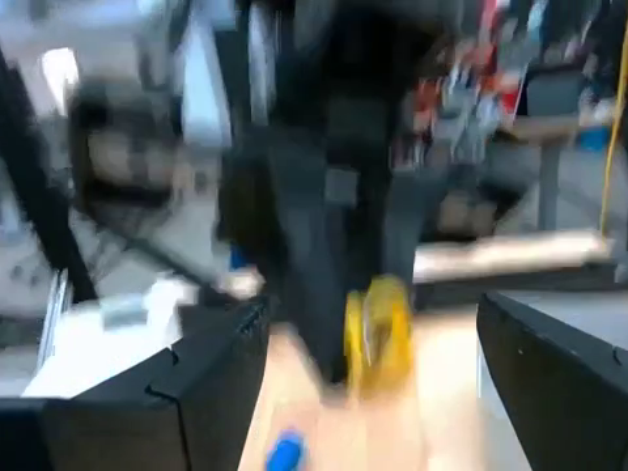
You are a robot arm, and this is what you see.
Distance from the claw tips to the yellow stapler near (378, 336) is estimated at 0.8 cm.
